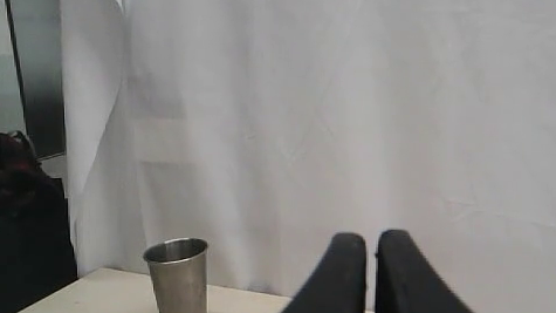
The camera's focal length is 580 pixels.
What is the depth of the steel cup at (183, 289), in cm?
79.9
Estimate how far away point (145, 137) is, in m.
1.011
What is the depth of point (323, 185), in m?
0.892
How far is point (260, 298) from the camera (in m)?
0.899
